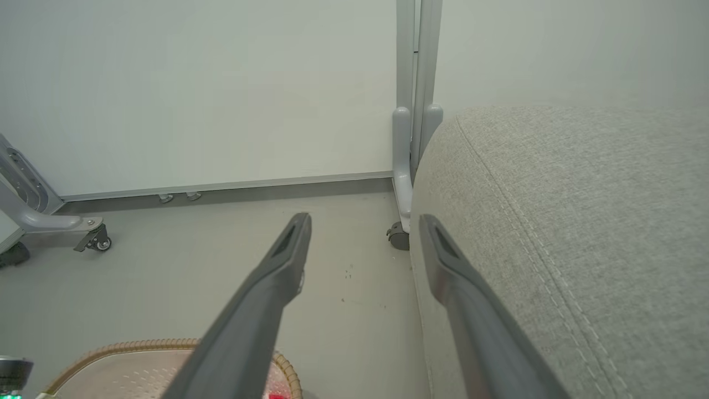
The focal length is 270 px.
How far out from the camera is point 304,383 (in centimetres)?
39.9

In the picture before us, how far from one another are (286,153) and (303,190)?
0.147 metres

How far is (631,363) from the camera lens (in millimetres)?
103

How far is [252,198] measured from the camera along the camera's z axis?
766 millimetres

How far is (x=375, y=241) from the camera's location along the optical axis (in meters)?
0.598

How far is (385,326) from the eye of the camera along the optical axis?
45.2 centimetres

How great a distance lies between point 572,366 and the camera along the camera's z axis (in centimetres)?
11.6

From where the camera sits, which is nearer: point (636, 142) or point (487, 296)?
point (487, 296)

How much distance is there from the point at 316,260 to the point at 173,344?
29.7cm

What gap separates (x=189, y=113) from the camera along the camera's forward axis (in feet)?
1.928

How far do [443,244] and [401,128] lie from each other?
53.7 centimetres

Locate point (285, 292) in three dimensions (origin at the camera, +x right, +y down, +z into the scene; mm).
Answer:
(-21, 30, 86)

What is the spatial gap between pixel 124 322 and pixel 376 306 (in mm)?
479

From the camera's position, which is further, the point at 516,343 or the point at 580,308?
the point at 580,308

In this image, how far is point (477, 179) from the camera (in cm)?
22.6

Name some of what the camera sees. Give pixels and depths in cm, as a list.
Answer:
- caster (399,236): 55.6 cm
- seat (581,222): 15.1 cm

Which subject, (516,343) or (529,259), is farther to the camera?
(529,259)

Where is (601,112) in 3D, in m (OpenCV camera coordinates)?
(0.208, -0.072, 0.219)
